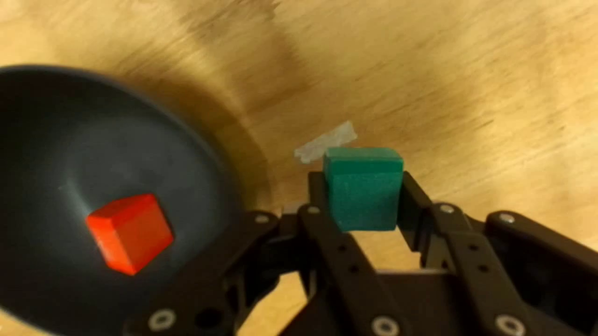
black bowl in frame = yes
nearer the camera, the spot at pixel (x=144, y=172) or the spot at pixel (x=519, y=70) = spot at pixel (x=519, y=70)
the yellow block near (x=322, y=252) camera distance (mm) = yellow block not found
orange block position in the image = (x=130, y=233)
